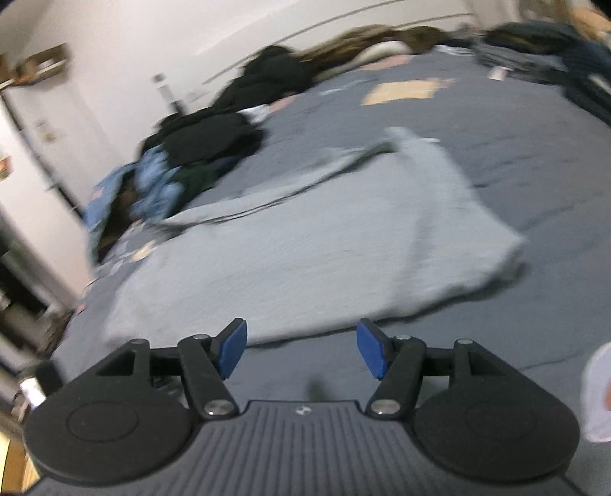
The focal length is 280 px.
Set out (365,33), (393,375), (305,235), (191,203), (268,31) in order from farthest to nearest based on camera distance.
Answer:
(268,31) > (365,33) > (191,203) > (305,235) > (393,375)

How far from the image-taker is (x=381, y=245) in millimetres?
227

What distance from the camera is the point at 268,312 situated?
0.826 ft

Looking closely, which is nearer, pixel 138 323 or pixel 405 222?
pixel 405 222

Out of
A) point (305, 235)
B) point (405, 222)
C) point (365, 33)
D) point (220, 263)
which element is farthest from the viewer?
point (365, 33)

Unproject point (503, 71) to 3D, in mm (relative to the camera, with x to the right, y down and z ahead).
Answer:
(448, -418, 414)

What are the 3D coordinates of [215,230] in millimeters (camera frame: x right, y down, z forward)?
(-131, -41, 416)

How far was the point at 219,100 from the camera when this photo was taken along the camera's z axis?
1.276 m

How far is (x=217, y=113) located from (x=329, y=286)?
0.736 meters

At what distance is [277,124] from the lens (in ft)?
2.658

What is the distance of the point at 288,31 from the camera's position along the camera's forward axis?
1.207 m

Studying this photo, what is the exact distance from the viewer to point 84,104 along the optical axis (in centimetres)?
159.3

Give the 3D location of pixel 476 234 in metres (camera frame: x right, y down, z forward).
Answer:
(0.128, -0.017, 0.183)

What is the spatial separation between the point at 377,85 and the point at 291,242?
27.70 inches

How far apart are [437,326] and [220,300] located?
0.696ft

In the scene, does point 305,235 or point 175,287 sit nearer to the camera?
point 305,235

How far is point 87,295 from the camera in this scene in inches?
23.31

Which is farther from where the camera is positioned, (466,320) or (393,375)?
(466,320)

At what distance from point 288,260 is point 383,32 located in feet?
4.544

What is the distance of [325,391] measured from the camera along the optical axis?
18.2 cm

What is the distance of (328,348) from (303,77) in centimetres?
121.2

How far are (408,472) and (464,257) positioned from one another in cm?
17.2

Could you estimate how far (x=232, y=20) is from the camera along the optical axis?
1203 millimetres
